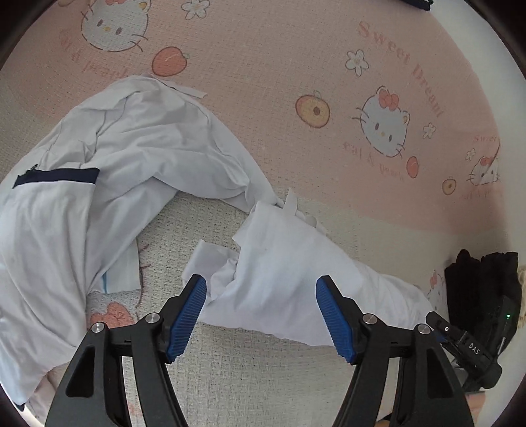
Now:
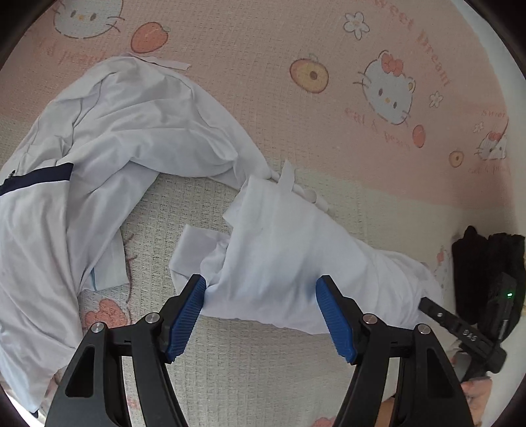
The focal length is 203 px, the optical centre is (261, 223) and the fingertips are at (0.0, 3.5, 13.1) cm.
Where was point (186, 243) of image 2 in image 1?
[199, 257]
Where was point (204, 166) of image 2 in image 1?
[219, 189]
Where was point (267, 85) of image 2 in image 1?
[275, 118]
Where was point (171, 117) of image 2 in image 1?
[190, 141]
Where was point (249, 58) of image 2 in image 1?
[260, 92]
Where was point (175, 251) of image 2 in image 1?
[189, 263]
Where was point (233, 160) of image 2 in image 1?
[245, 185]
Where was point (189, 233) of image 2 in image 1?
[203, 248]
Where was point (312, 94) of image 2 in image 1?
[314, 129]
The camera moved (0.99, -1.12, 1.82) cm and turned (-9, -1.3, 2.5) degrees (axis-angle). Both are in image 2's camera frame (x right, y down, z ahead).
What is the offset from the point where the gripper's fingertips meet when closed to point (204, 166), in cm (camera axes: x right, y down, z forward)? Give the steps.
In image 1: (219, 189)
Lens distortion: too large to triangulate
Estimated depth ~ 15.6 cm
Right of the camera ~ -4.6 cm
Down from the camera ~ -4.6 cm
From the fingertips = (right, down, depth) - fingertips = (-4.6, -4.6, 15.6) - (0.0, 3.5, 13.1) = (-4.6, -8.1, 2.5) cm
Between the fingers? no
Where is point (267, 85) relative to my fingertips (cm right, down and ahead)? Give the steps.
In image 1: (275, 118)
Lens distortion: too large to triangulate
Estimated depth ~ 21.9 cm
Right of the camera ~ 0.9 cm
Down from the camera ~ -18.0 cm
From the fingertips = (right, down, depth) - fingertips = (0.9, -18.0, 21.9) - (0.0, 3.5, 13.1) = (0.9, -21.5, 8.8) cm
Between the fingers? no
